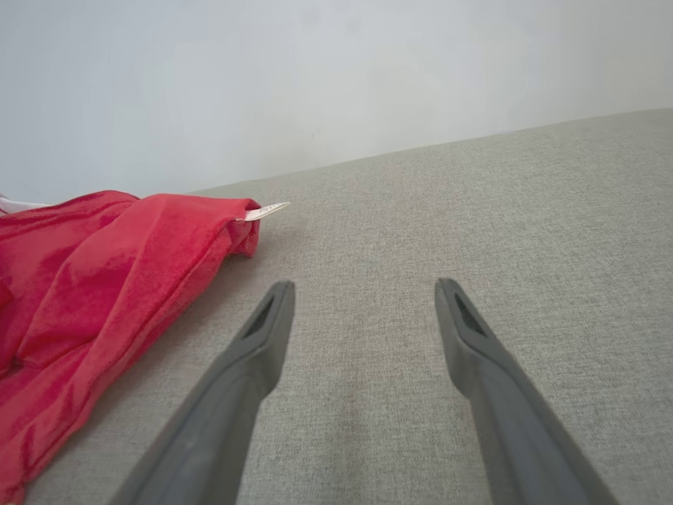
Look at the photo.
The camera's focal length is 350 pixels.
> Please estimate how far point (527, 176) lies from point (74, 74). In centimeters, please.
69.9 centimeters
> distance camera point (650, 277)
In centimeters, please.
15.7 centimeters
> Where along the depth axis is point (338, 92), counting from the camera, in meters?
0.558 meters
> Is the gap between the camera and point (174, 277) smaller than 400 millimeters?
Yes
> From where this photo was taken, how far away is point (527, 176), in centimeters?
26.8 centimeters
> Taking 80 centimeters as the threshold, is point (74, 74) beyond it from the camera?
No
